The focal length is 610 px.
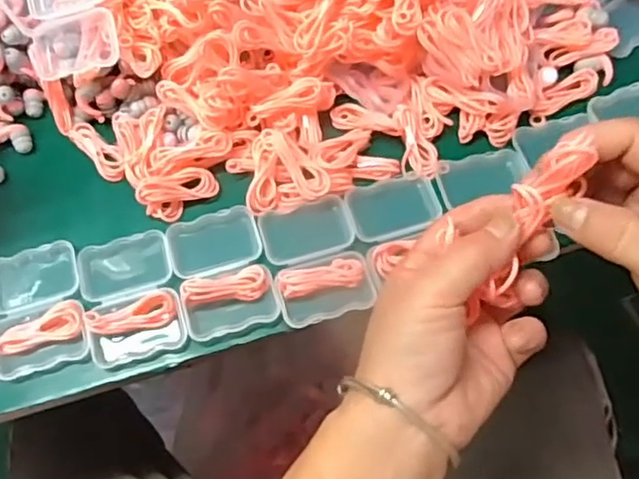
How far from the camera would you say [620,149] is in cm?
27.5

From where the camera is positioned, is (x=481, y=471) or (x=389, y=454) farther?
(x=481, y=471)

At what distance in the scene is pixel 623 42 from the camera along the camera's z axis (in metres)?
0.44

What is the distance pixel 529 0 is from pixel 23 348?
390mm

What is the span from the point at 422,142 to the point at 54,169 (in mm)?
246

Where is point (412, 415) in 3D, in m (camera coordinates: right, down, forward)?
(0.038, 0.074, 0.267)

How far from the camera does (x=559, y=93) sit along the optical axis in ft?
1.38

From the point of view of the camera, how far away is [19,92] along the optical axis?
41.1 cm

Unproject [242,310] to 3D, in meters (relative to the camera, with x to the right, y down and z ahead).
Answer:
(-0.047, 0.043, 0.368)

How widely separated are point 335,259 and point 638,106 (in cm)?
23.3

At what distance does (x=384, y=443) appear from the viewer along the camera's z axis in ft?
0.88

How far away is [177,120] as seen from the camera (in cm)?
39.3

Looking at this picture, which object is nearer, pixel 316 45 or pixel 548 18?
pixel 316 45

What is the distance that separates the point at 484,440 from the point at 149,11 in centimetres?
40.6

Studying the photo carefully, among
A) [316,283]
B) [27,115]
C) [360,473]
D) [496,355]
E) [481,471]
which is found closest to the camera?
[360,473]

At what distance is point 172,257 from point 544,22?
0.999ft

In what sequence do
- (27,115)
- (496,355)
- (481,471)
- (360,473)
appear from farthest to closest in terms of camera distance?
(481,471) → (27,115) → (496,355) → (360,473)

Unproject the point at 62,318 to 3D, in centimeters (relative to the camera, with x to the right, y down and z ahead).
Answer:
(-14.9, 4.6, 34.5)

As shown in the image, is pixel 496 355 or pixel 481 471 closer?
pixel 496 355

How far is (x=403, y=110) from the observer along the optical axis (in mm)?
401

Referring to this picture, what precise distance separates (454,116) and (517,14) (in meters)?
0.08

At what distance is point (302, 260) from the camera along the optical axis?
0.37m

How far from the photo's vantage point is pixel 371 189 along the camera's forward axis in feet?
1.27
